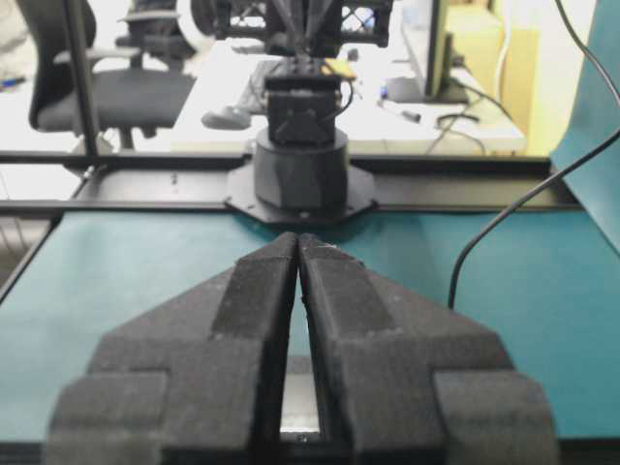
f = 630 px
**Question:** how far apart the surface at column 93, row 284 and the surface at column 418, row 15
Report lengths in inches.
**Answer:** 37 inches

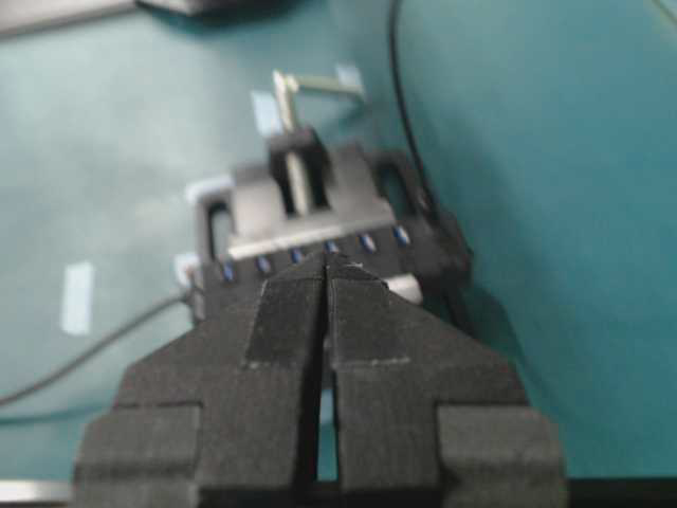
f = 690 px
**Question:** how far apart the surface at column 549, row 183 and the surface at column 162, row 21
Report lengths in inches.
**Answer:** 16 inches

